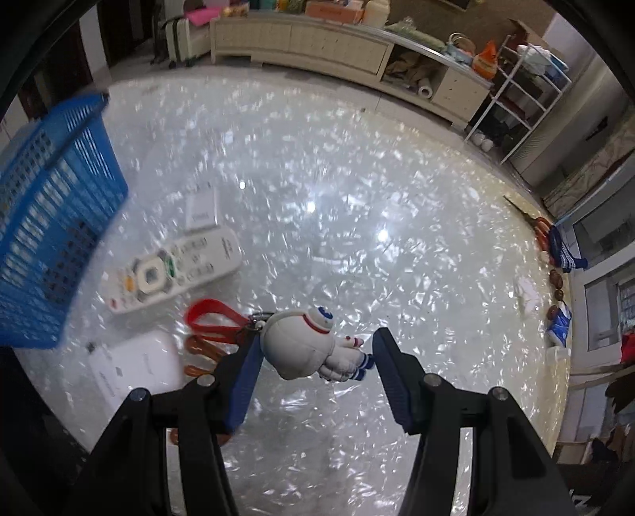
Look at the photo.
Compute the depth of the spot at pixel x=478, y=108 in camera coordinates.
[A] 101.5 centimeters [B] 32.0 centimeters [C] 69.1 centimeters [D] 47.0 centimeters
A
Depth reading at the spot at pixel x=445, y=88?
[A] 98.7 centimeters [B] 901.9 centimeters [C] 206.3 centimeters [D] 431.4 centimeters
A
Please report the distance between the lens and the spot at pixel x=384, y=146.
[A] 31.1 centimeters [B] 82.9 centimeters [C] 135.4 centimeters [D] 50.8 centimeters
A
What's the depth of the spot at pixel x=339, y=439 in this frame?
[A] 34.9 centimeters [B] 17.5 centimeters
B
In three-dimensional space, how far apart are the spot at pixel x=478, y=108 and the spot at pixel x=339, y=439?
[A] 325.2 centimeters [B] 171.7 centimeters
B
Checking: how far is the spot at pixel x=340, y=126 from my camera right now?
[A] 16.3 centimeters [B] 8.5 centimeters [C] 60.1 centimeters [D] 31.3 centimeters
D
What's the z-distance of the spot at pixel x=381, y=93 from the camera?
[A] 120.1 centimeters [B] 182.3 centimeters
A
